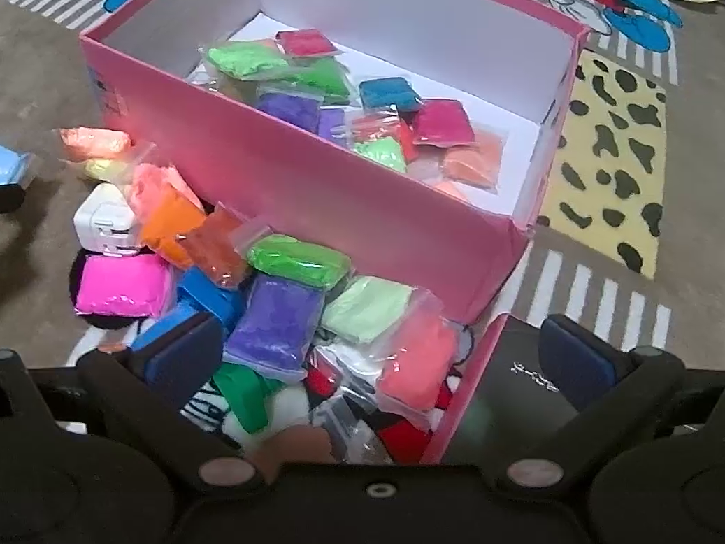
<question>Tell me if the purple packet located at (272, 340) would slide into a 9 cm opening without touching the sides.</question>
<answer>yes</answer>
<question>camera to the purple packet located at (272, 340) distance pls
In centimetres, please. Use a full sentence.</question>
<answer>The distance between the lens and the purple packet located at (272, 340) is 26 cm.</answer>
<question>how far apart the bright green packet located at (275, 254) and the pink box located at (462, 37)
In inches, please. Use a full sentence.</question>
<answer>The Euclidean distance from the bright green packet located at (275, 254) to the pink box located at (462, 37) measures 9 in.</answer>
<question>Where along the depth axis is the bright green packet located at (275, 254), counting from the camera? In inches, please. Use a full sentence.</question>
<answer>The camera sees the bright green packet located at (275, 254) at a depth of 11 in.</answer>
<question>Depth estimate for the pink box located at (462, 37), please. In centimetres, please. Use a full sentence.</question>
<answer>Along the camera's viewing axis, the pink box located at (462, 37) is 39 cm out.</answer>
